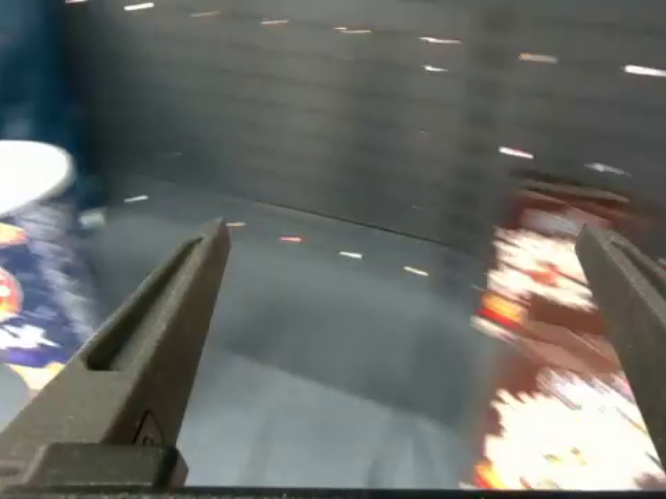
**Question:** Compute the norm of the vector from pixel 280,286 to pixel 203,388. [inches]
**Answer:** 4.8 in

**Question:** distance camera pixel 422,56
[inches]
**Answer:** 13.7 in

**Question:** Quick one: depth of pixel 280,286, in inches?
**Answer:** 18.2 in

